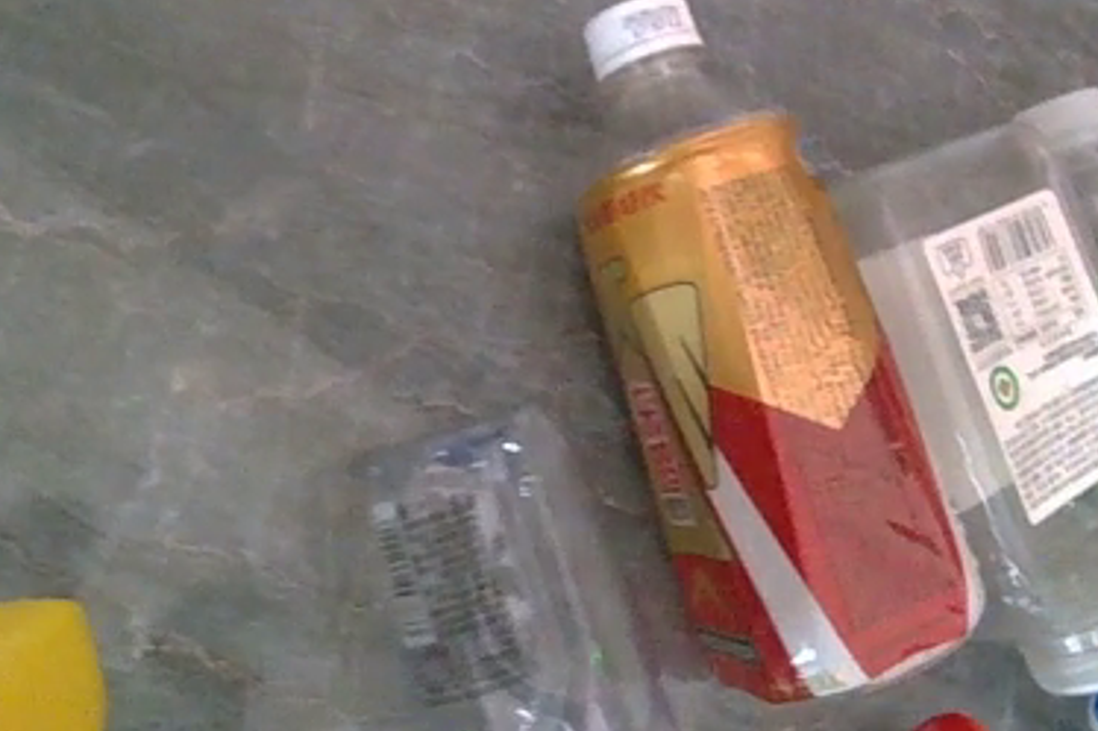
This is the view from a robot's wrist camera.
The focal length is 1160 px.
Operator: How long is the bottle seen at (826, 571) please in mm? Format: JSON
Robot: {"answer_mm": 179}
Operator: Depth to the bottle seen at (826, 571), please. (Unit: mm) Format: JSON
Robot: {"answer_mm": 269}
Operator: How wide is the bottle seen at (826, 571) from the gripper's point of view in mm? Format: JSON
Robot: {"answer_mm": 66}
